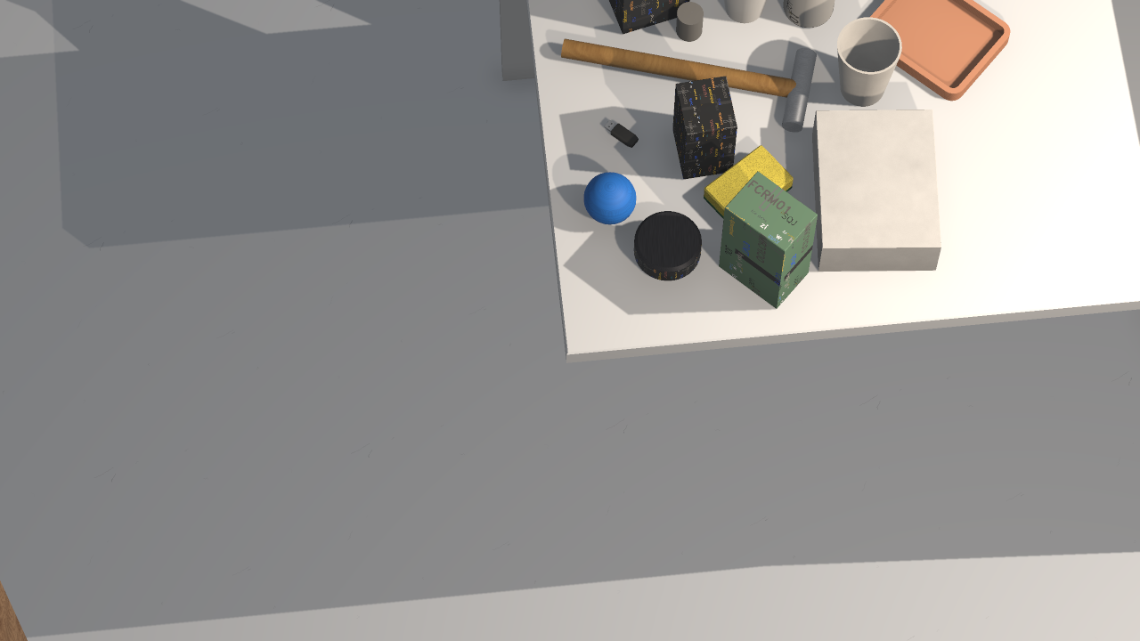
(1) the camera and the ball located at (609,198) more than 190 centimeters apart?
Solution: Yes.
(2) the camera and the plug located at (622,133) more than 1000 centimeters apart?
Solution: No.
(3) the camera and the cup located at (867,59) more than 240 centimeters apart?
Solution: Yes.
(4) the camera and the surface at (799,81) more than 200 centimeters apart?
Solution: Yes.
